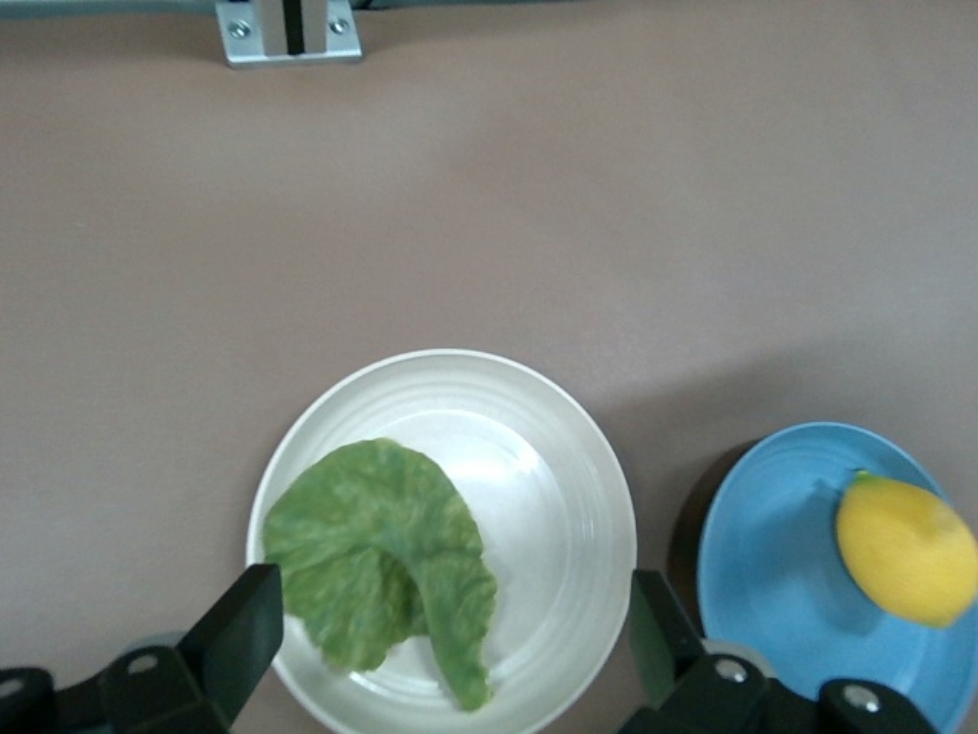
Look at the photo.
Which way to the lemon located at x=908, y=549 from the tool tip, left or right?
Right

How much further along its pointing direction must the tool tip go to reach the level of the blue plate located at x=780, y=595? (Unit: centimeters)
17.9 cm

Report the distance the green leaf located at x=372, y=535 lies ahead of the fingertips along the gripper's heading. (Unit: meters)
0.124 m

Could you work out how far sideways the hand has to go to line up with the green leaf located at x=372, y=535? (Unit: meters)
Left: 0.050 m

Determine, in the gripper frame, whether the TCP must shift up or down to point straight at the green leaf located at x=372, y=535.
Down

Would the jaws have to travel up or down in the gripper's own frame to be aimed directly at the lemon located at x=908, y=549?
Down

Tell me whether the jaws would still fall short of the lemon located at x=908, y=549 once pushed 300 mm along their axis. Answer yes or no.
No

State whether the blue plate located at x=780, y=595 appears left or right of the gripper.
Right

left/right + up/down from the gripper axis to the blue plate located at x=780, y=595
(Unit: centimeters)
Right: 18.0 cm and down: 8.6 cm

